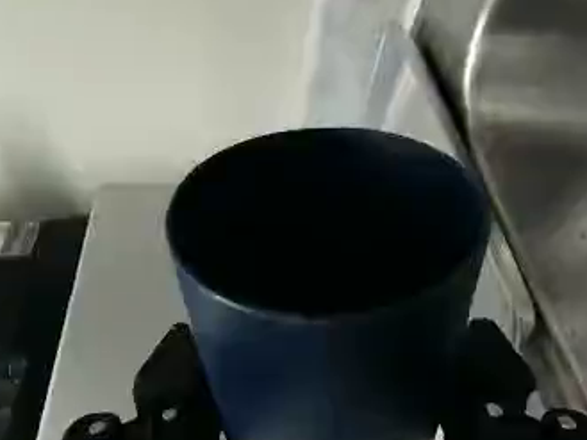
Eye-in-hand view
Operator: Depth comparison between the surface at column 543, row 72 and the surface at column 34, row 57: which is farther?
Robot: The surface at column 34, row 57
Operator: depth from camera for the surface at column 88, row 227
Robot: 481 mm
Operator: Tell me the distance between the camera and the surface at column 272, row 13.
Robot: 443 mm
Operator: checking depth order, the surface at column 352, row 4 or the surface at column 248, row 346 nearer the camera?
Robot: The surface at column 248, row 346
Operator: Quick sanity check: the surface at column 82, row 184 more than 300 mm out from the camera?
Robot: Yep
